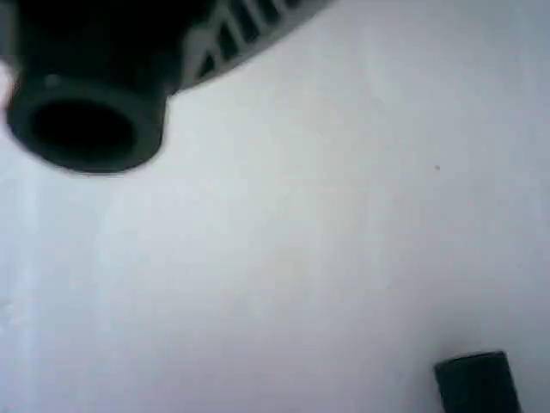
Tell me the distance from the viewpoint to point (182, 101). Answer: Depth: 21.8 centimetres.
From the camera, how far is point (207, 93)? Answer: It's roughly 21.5 centimetres from the lens.
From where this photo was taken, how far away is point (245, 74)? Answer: 21.1 centimetres.
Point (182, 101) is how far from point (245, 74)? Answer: Looks like 3.8 centimetres.
